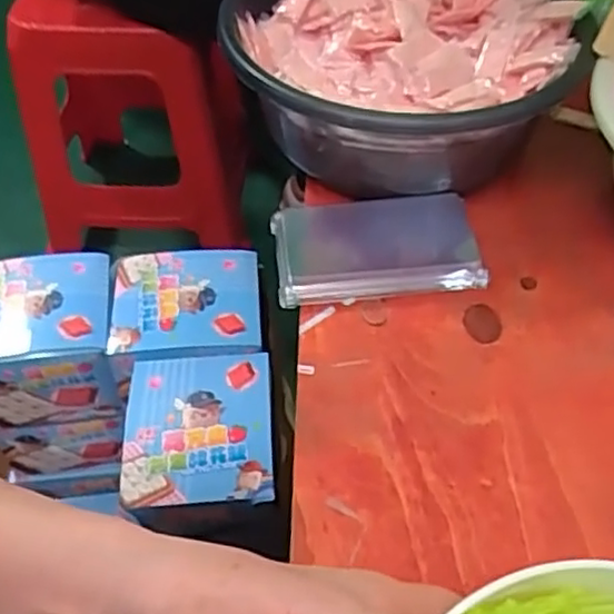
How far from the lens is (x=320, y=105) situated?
459 mm

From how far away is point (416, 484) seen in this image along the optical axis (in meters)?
0.397

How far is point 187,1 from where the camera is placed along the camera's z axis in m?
1.081

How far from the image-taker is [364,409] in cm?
42.1

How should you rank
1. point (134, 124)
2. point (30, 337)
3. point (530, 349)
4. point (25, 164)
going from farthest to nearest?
1. point (25, 164)
2. point (134, 124)
3. point (30, 337)
4. point (530, 349)

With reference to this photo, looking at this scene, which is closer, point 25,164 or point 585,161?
point 585,161

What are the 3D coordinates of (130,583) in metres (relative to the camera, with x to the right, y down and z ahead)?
(-0.060, 0.094, 0.254)

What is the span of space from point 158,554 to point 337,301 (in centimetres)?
24.4

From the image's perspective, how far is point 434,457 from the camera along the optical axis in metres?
0.408

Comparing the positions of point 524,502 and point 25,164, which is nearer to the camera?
point 524,502

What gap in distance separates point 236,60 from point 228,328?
0.376m

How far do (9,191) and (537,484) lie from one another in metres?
1.550

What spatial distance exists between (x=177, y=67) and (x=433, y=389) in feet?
2.833

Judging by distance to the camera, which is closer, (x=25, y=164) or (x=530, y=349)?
(x=530, y=349)

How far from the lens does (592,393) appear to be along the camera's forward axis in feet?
1.421

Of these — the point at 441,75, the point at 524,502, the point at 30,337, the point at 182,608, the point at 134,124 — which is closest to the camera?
the point at 182,608

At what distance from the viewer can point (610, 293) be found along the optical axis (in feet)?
1.554

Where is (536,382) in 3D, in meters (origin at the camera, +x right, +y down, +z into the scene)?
(0.138, 0.045, 0.439)

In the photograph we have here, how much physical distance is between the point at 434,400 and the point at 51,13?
91.8 centimetres

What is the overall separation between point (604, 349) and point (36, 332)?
60.3cm

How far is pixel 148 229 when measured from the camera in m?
1.351

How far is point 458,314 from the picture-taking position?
1.549 feet

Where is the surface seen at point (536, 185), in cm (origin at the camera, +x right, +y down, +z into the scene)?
(17.7, -9.4, 55.7)
